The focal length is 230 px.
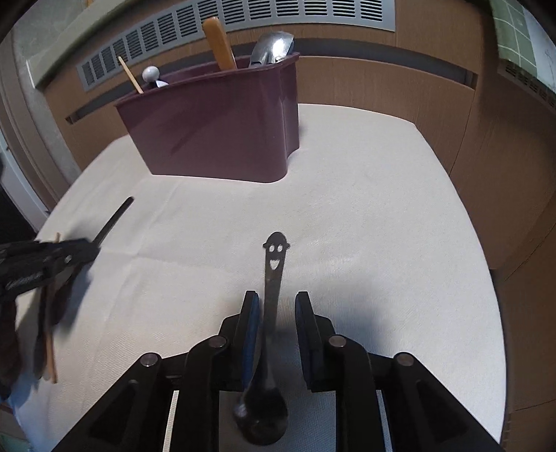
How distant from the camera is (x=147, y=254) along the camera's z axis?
163mm

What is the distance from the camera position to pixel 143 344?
0.114 metres

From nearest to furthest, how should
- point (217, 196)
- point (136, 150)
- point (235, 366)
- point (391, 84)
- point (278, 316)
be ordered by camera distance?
point (235, 366)
point (278, 316)
point (217, 196)
point (391, 84)
point (136, 150)

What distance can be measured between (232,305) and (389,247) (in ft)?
0.369

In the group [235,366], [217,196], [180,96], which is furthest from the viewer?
[217,196]

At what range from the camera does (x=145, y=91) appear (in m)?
0.203

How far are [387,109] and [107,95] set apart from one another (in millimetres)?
530

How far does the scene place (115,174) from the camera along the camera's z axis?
0.882 ft

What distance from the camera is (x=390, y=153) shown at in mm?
222

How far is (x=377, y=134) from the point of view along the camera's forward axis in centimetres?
25.0

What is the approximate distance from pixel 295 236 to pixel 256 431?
127 mm

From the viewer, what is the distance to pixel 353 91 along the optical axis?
28.2 cm

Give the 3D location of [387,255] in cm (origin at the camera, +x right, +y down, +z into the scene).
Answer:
(7.5, 1.9, 14.1)

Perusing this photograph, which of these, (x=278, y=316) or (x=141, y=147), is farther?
(x=141, y=147)

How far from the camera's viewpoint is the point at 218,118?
0.160m

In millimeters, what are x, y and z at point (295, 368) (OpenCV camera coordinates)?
(9, 75, 103)

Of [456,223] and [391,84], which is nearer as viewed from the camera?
[456,223]

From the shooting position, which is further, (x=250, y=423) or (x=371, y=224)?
(x=371, y=224)

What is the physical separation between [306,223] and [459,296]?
12.6cm

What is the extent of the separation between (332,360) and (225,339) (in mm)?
40

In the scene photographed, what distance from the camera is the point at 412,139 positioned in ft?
0.799

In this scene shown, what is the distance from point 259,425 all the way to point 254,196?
0.167 metres

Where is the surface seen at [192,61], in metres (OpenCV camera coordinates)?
(-0.136, -0.269, 0.275)
